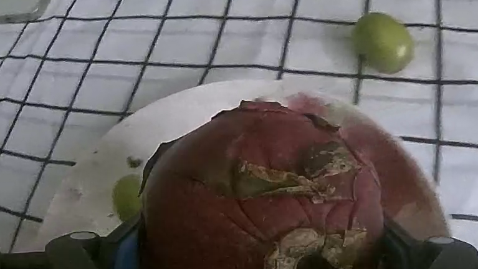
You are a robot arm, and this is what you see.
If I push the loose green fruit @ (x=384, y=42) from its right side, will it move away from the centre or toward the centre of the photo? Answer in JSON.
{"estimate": "toward the centre"}
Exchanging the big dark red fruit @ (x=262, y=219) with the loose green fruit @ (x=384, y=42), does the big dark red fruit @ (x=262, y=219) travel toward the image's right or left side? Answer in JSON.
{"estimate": "right"}
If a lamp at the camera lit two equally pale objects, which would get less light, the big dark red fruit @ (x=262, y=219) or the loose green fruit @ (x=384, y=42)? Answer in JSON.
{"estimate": "the loose green fruit"}
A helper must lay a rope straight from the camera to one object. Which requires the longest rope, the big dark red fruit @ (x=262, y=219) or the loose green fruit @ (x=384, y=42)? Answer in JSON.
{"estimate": "the loose green fruit"}
